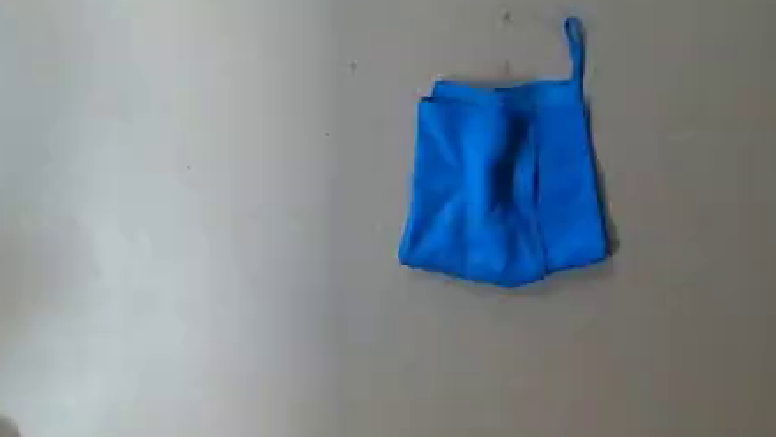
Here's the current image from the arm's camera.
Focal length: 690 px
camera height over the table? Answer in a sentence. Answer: It's 55.5 centimeters up.
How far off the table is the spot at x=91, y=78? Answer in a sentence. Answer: It's 0.0 centimeters up.
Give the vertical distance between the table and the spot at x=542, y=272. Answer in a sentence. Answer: It's 1.8 centimeters up.
